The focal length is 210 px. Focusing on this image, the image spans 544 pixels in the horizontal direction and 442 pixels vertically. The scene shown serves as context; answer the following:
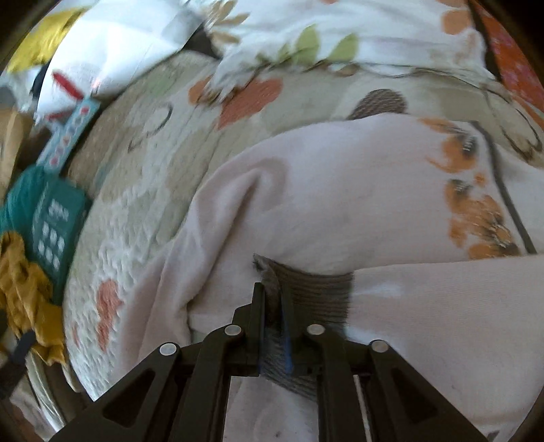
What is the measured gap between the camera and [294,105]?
0.591ft

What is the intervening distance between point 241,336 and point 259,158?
0.385 feet

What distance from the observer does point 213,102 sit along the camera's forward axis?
0.754 feet

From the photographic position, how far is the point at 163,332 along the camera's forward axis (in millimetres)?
121

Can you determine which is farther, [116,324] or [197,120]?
[197,120]

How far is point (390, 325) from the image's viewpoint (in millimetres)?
89

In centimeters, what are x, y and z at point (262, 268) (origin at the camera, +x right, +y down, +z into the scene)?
(-0.4, 2.1, 13.0)

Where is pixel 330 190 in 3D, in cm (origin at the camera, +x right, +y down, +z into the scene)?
(4.1, -2.9, 13.2)

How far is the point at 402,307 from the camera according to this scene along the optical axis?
0.089m

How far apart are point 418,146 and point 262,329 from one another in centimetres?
15.6

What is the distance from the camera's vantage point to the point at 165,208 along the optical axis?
0.185 m

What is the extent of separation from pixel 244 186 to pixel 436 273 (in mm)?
131

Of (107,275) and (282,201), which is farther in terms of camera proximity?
(107,275)

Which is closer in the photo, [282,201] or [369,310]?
[369,310]

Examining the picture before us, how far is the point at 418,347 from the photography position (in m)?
0.078

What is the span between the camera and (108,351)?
0.471 ft

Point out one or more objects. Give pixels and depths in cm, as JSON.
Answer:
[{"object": "grey ribbed cuff", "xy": [316, 286], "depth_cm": 11.5}, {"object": "pale pink garment", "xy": [340, 190], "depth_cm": 13.1}]

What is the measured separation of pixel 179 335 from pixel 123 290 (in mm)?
90
